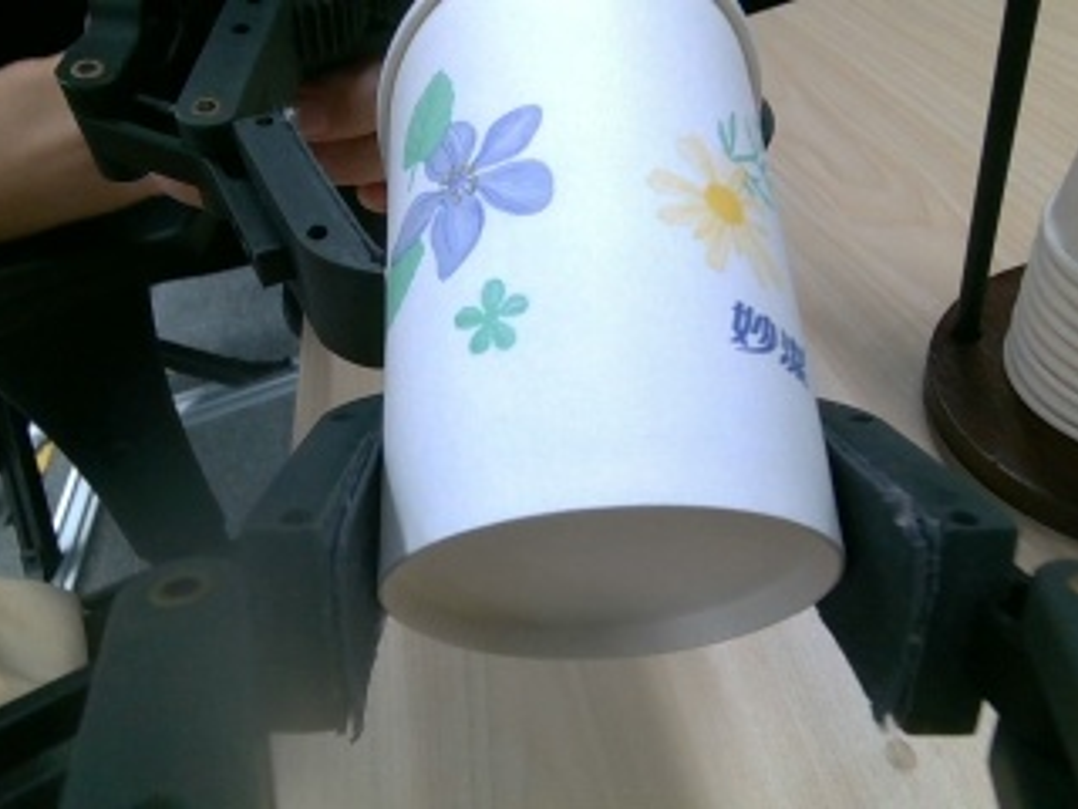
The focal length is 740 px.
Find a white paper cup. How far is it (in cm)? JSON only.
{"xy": [611, 520], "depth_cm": 6.1}
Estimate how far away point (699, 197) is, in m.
0.070
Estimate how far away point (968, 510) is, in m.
0.066
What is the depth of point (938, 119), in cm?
31.9
